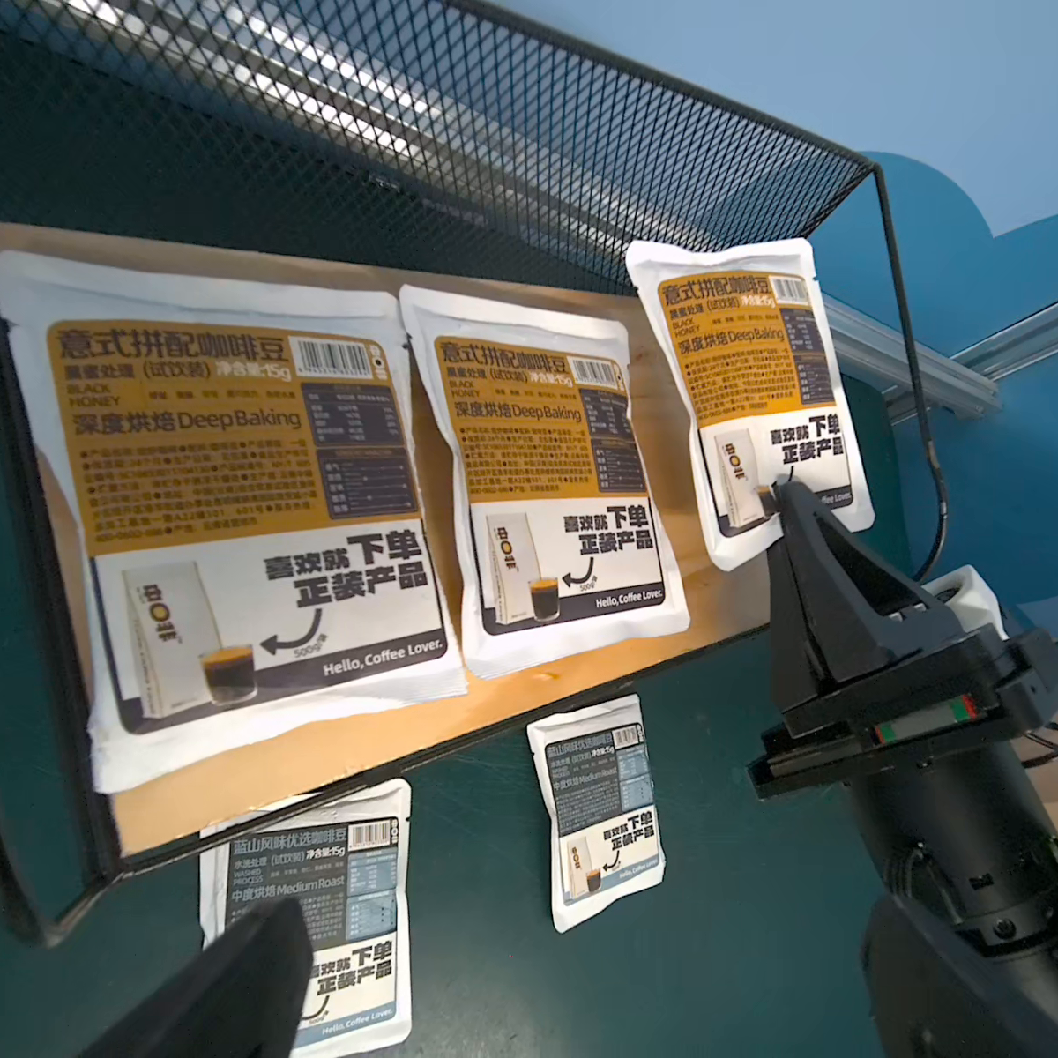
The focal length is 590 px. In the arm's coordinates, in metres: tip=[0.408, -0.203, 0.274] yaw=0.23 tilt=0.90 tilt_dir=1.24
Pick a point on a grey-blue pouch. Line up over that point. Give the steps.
Grey-blue pouch: at (317, 879)
Spot straight below the gripper: (418, 817)
Gap right in the picture ≈ 0.009 m (measured in the arm's xy plane; from this camera angle, the point appears left of the landing spot)
Gap up in the picture ≈ -0.046 m
Picture right, in the arm's axes = (cos(yaw), sin(yaw)) = (cos(0.23), sin(0.23)) = (0.974, 0.228)
Picture up, in the arm's axes = (-sin(yaw), cos(yaw)) = (-0.228, 0.974)
Move = gap right · picture right + gap up · picture up = 0.009 · (0.974, 0.228) + (-0.046) · (-0.228, 0.974) = (0.019, -0.043) m
Target = tip + move = (0.408, -0.203) + (0.019, -0.043) = (0.427, -0.246) m
Distance to move = √(0.019² + (-0.043)²) = 0.047 m
Already lined up (within 0.02 m)? 0.047 ≥ 0.02, so no
